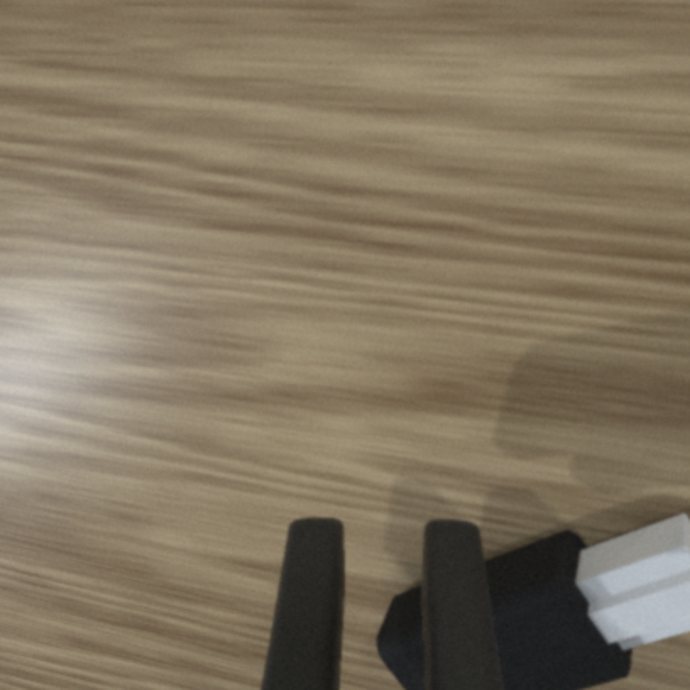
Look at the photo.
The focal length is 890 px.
How far forward is the point at (17, 484), measured from the fingertips along where the gripper points? Measure in centimeters. Answer in a sentence.
Counting only the direction the gripper points, the point at (17, 484) is ahead of the jaw tips by 3.4 cm.
The gripper needs to line up with the point at (411, 68); what side-to-side move does that take? Measure in centimeters. Answer in a sentence.
The lateral move that lines the hand up with the point at (411, 68) is 0.2 cm to the right.
The gripper tips — how far from the plug? Measure in centimeters. Tell me briefly.
Distance from the fingertips to the plug: 2.5 cm.
Is it a move to the right to line the TCP up with the point at (92, 301)? Reply YES or NO.
NO
How far left or right of the fingertips is the point at (17, 484)? Measure in centimeters. Answer in a sentence.
Taken left-right from the claw, the point at (17, 484) is located 6.2 cm to the left.
